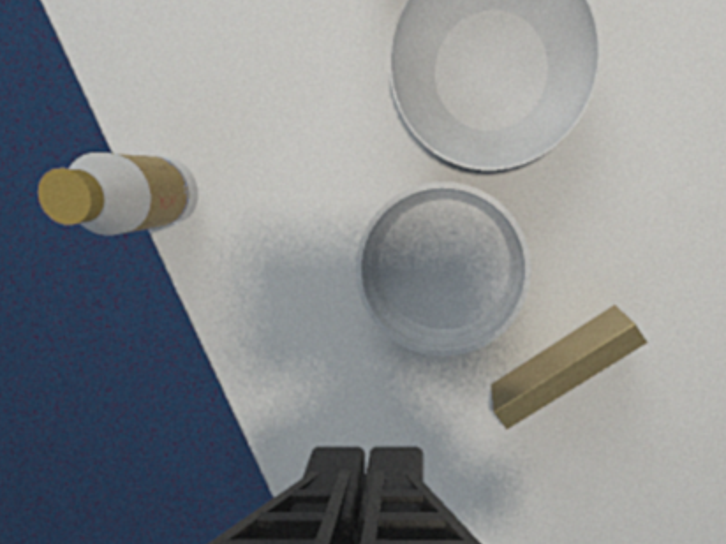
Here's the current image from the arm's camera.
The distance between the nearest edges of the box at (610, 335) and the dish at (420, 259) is 3.4 cm.
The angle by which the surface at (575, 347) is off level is 90 degrees.
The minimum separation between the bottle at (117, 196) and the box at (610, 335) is 25.4 cm.
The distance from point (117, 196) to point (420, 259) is 19.7 cm.
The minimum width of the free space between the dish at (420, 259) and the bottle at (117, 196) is 12.7 cm.
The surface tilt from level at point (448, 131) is 48 degrees.
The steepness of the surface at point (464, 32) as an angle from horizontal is 1 degree.
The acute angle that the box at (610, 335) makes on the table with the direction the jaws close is 36 degrees.
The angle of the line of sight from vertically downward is 14 degrees.
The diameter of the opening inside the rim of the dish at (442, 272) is 11.1 cm.
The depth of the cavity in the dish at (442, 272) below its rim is 2.6 cm.
